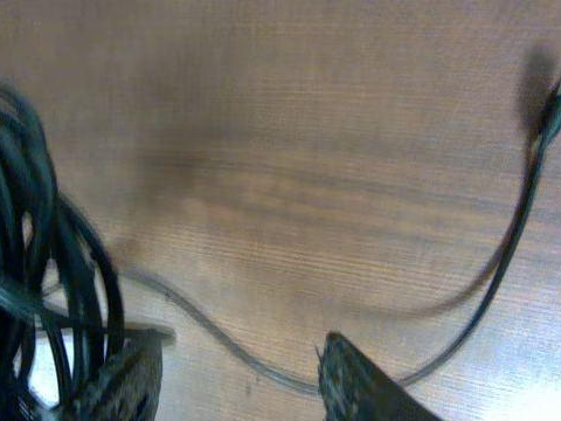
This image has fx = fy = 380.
Query: Pixel (192, 41) or pixel (503, 147): which one is farther away from the camera?
Result: Pixel (192, 41)
Query: How far from the camera would you say pixel (256, 121) is? Round it.
Result: About 21 cm
Query: distance from camera to pixel (470, 178)? Round it.
Result: About 19 cm
Query: In this photo, does pixel (208, 250) lie less than 9 cm from the point the shot was taken from?
Result: No
